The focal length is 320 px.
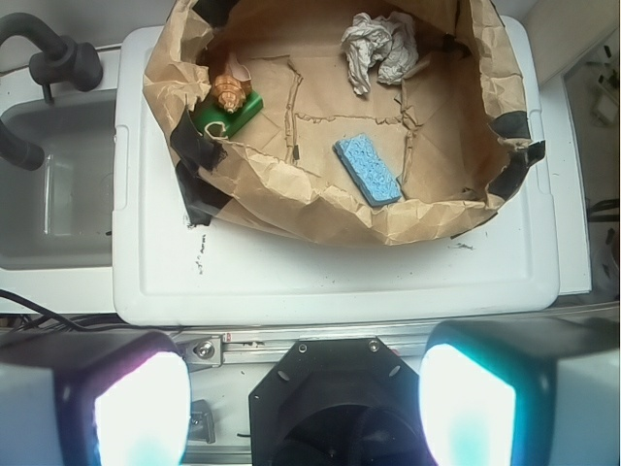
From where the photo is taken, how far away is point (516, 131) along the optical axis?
190 millimetres

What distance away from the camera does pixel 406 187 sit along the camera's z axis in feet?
0.948

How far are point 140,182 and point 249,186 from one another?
0.167 m

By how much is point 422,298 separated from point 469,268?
1.99 inches

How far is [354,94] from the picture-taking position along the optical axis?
29.9 cm

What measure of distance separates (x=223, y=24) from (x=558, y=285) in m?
0.359

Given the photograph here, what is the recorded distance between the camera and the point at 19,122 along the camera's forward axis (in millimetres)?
324

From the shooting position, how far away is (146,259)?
0.292 meters

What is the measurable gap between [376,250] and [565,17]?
264 mm

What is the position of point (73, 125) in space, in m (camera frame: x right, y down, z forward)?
(-0.234, -0.118, 0.322)

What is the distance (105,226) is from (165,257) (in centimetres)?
7.9

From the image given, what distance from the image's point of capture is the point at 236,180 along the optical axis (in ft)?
0.615

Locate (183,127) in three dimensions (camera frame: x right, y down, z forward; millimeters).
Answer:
(-65, -64, 184)

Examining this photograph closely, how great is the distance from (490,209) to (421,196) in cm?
10.1

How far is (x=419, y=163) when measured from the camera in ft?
0.952

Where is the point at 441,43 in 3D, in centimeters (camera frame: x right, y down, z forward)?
(13.5, -18.0, 28.3)

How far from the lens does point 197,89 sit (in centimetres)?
20.4

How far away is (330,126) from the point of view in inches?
11.72
